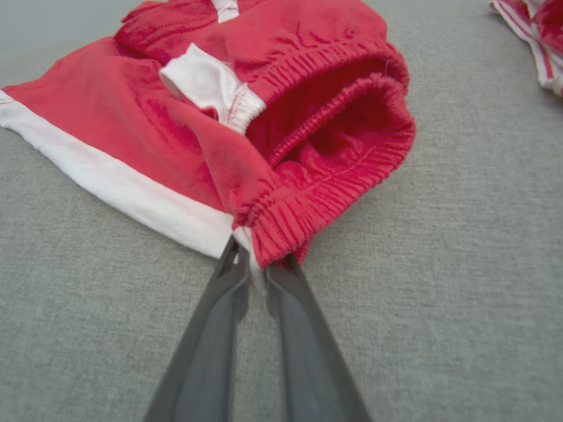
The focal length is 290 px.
How far does the camera sit from the point at (413, 92)?
A) 0.188 m
B) 0.127 m
-> A)
Guess how far the point at (408, 284) is from the lens.
A) 0.353 m
B) 0.068 m
C) 0.118 m
D) 0.204 m
-> C)
Note to self: check how much farther the point at (405, 25) is from the camera than the point at (259, 178).
A) 0.724 m
B) 0.345 m
C) 1.522 m
D) 0.164 m
-> D)
Determine the distance from the point at (468, 221) to the point at (351, 279).
A) 0.057 m
B) 0.032 m
C) 0.018 m
D) 0.010 m
-> A)
In three-dimensional space, how far apart are the point at (259, 178) and the point at (408, 284)?
A) 0.018 m
B) 0.036 m
C) 0.009 m
D) 0.071 m
-> D)
Along the viewing direction, how far away is the point at (351, 279)?
A) 0.058 m
B) 0.121 m
-> B)
